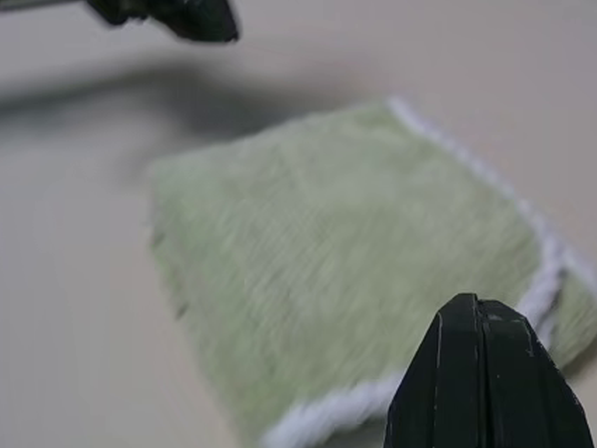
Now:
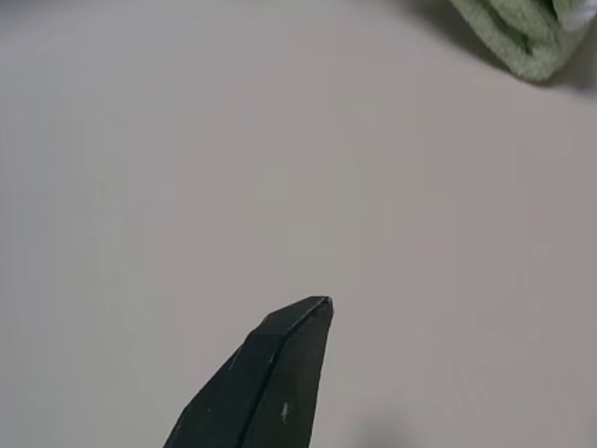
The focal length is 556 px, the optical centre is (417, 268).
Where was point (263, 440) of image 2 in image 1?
on the gripper
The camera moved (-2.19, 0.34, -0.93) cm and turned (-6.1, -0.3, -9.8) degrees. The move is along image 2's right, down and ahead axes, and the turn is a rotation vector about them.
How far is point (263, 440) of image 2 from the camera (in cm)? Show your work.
In image 1: it moves with the camera, so can't triangulate
Depth ≈ 8.1 cm
